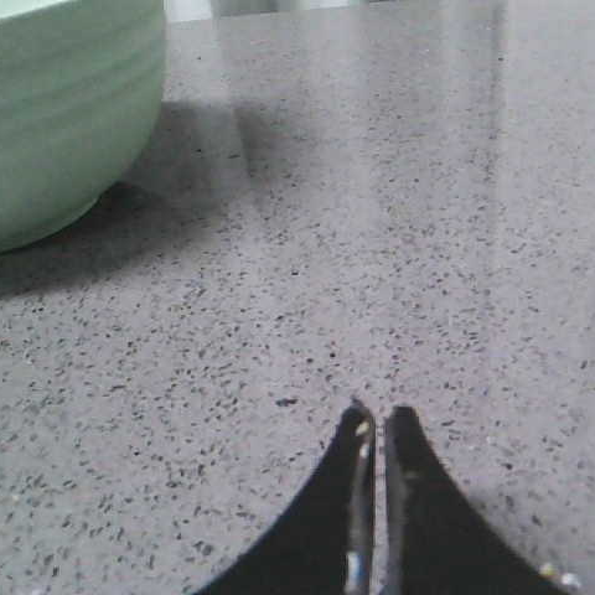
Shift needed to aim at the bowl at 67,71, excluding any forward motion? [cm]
left by 9.9 and up by 6.6
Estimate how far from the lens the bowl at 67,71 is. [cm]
20.1
